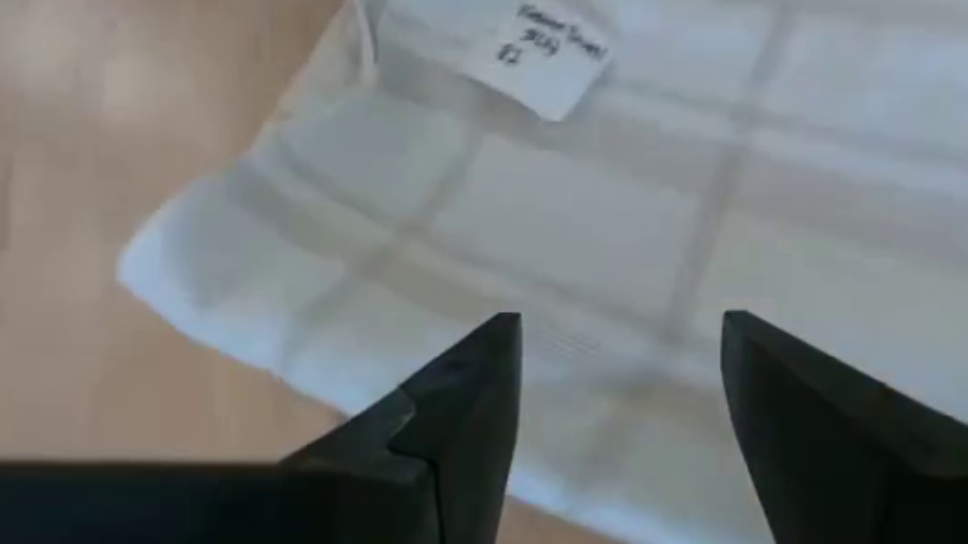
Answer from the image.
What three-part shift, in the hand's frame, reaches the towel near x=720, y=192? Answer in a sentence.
The end effector reaches the towel near x=720, y=192 with its fingertips after moving 38 millimeters to the right, 5 millimeters up and 92 millimeters forward.
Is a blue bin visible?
no
